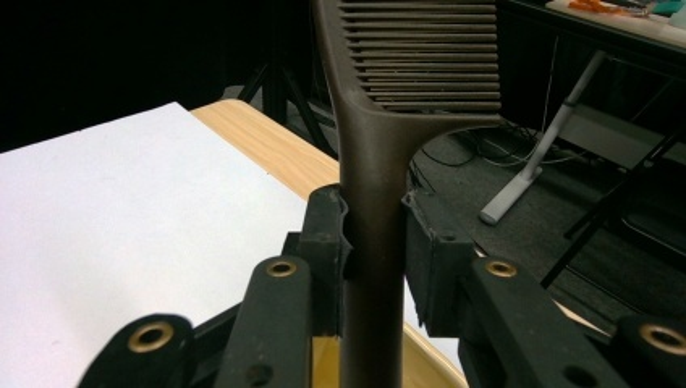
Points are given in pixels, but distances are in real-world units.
I want to know how far pixel <219, 33> is from pixel <660, 280>.
Answer: about 167.4 cm
Estimate how far from the lens the comb located at <372, 201> is.
Answer: about 8.0 cm
For this image, determine the depth of pixel <660, 280>.
Answer: about 116.9 cm
Depth estimate for pixel <685, 233>, please.
Answer: about 73.4 cm
